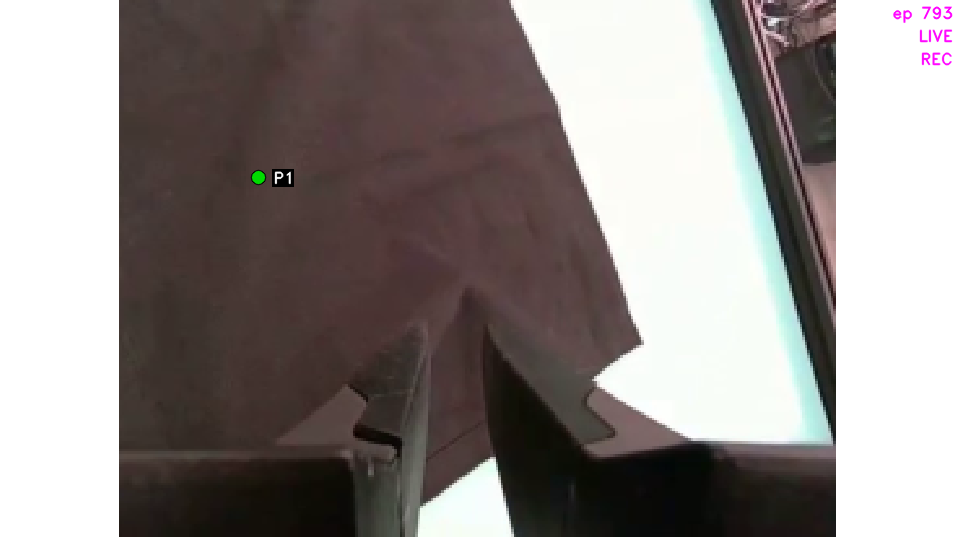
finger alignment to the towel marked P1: left: 0.060 m, then up: 0.021 m
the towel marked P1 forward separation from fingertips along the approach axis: 0.073 m
